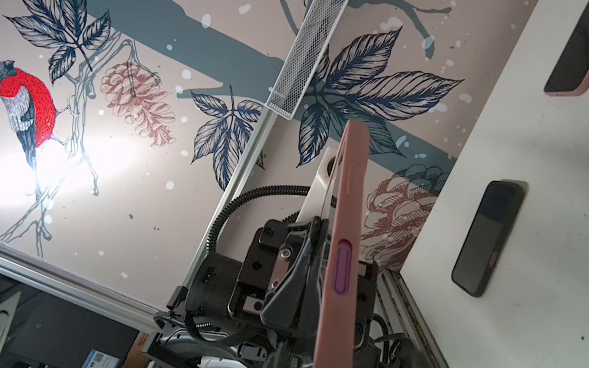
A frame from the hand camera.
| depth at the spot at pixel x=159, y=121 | 29.3 inches |
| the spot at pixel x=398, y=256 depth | 30.1 inches |
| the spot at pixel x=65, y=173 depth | 30.5 inches |
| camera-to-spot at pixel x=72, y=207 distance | 31.0 inches |
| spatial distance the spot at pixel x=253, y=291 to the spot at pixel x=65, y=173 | 25.9 inches |
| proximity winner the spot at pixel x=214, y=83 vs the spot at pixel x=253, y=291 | the spot at pixel x=253, y=291 |
